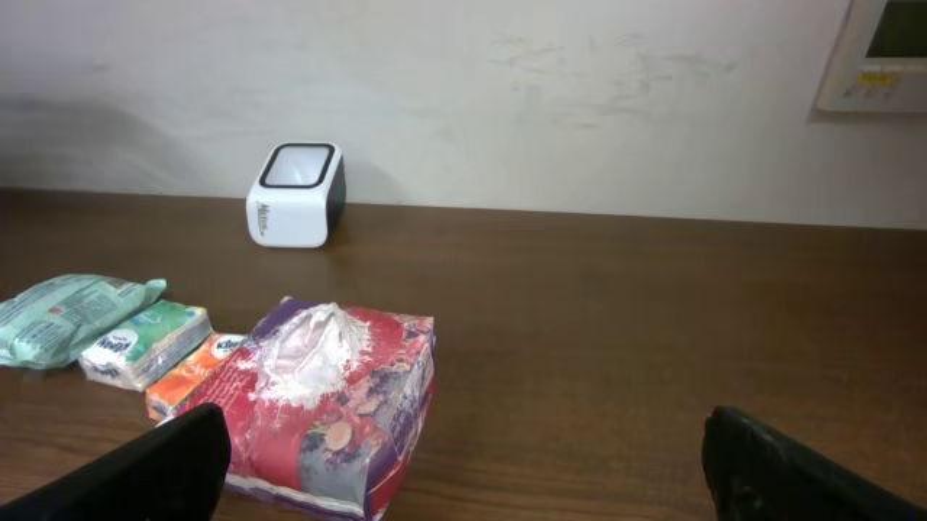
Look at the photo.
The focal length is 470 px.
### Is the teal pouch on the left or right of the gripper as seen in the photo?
left

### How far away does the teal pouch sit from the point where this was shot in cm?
34.2 centimeters

